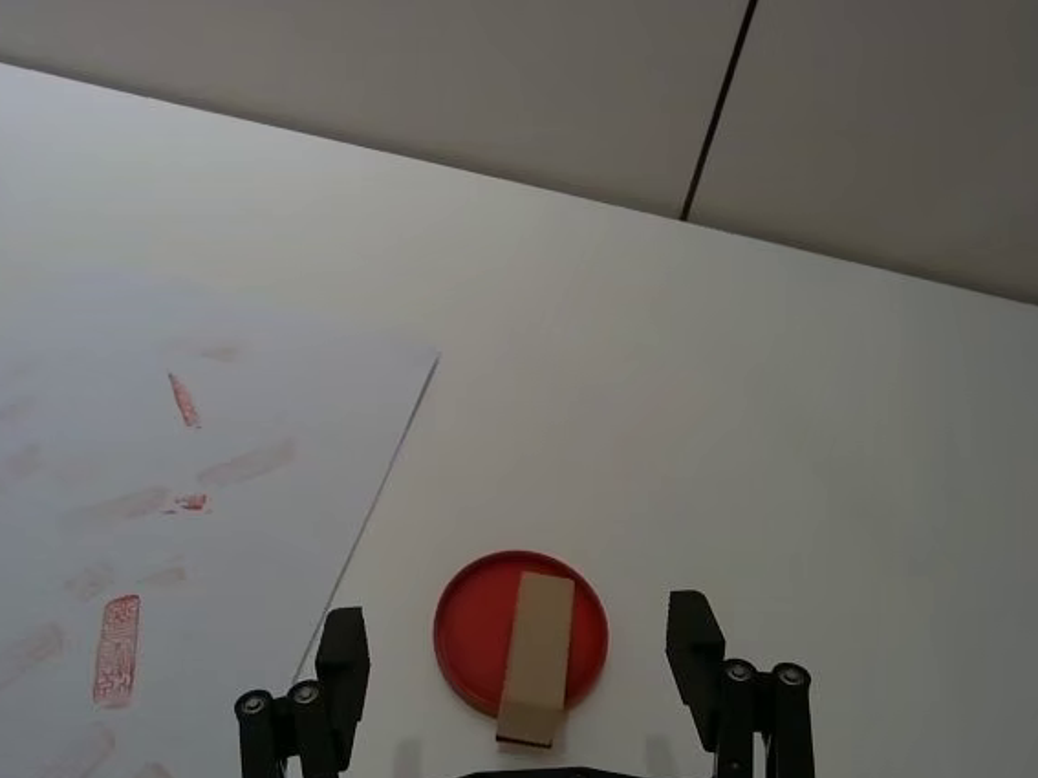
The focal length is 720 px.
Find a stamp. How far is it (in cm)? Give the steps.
Pixel: (535, 659)
Opposite edges: (525, 743), (553, 577)
Apparent size = √((553 − 525)² + (743 − 577)²) = 168 px
Physical size ≈ 5.3 cm
Distance = focal length × physical size ÷ apparent size = 720 × 5.3 ÷ 168 = 22.7 cm
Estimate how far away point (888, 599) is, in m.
0.30
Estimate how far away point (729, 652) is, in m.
0.28
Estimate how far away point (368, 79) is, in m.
0.43
